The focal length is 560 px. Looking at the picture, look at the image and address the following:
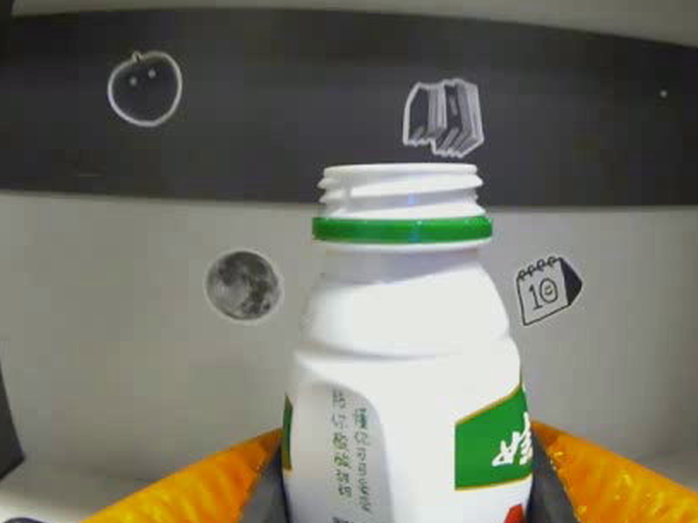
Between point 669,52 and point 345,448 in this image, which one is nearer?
point 345,448

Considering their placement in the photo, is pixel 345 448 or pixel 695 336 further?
pixel 695 336

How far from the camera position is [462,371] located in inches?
4.04

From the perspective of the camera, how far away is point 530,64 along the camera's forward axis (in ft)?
0.90

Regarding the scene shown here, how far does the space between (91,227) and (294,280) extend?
12.0 cm

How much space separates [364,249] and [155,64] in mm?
232

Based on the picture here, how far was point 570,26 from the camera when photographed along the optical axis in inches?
10.72

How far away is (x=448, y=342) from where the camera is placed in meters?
0.10

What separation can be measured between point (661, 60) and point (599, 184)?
0.330ft

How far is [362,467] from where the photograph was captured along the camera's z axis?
10.4 centimetres

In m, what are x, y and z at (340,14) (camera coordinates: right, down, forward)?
(-0.007, -0.150, 0.268)

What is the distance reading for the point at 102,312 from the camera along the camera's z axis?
296 mm

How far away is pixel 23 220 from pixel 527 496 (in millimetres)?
300

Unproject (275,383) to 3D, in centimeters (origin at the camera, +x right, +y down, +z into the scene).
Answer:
(-4.3, 8.0, 30.5)

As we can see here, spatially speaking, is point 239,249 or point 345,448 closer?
point 345,448

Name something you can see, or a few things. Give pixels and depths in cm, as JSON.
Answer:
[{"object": "bottle", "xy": [403, 438], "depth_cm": 10.0}]

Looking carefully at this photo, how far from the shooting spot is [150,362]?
0.30 metres

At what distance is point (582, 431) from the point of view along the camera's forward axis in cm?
31.9
